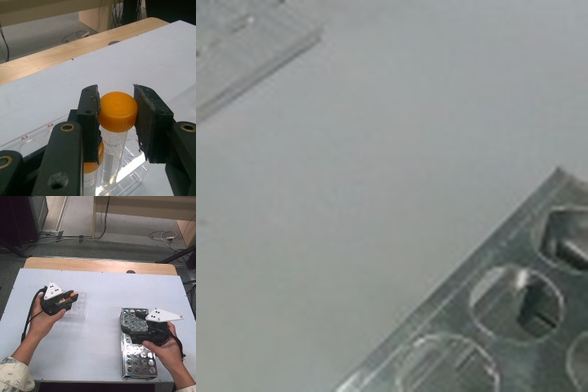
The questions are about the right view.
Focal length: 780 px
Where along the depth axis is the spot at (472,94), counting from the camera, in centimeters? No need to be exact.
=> Somewhere near 32 cm.
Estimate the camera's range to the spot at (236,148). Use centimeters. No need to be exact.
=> It's 29 cm away.
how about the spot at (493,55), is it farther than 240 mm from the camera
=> yes
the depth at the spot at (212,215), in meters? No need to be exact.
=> The camera is 0.27 m from the spot at (212,215).
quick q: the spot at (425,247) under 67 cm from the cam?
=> yes
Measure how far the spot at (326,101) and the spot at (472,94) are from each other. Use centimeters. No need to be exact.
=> Approximately 6 cm.
